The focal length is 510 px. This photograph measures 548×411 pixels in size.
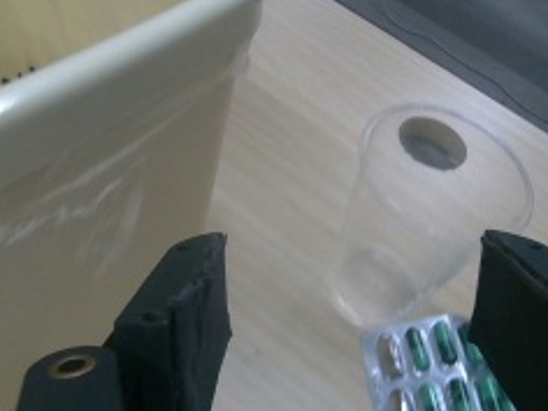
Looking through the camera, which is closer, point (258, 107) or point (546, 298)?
point (546, 298)

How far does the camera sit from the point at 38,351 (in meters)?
0.17

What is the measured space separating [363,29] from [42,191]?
0.35 m

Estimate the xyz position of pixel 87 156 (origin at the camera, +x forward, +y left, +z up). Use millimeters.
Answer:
(122, 43, 11)

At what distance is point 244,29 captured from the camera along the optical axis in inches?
5.74

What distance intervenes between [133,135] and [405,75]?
298 millimetres

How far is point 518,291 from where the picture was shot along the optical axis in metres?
0.08

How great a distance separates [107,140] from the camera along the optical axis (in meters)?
0.12

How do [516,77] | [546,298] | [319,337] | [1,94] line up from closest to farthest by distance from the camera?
[546,298] → [1,94] → [319,337] → [516,77]

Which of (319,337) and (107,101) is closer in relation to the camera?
(107,101)

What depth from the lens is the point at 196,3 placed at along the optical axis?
5.04 inches

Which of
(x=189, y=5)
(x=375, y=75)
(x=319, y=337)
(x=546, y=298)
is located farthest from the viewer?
(x=375, y=75)

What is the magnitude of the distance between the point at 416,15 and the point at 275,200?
1.65 m

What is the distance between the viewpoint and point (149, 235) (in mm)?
182

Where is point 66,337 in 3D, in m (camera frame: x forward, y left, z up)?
(0.182, 0.074, -0.048)

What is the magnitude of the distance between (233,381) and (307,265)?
0.07m

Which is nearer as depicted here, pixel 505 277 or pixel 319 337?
pixel 505 277

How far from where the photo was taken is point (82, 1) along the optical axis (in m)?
0.22

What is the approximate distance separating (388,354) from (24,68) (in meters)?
0.23

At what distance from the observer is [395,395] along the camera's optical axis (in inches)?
8.72

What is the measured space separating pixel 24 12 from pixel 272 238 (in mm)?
161

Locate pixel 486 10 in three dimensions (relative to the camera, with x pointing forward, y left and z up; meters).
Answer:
(1.841, -0.783, 0.716)

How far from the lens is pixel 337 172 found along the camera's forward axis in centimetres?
30.9
